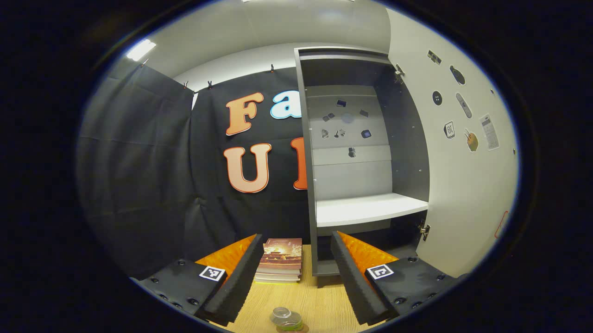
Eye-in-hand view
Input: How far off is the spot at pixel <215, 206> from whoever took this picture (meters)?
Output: Its depth is about 0.836 m.
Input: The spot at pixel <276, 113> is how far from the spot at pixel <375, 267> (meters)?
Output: roughly 0.892 m
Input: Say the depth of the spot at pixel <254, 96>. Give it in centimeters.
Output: 85.2 cm from the camera.
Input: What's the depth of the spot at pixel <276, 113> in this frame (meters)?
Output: Close to 0.823 m.
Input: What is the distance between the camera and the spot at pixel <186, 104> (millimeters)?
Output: 776 mm.
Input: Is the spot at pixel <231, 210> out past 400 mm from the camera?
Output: yes
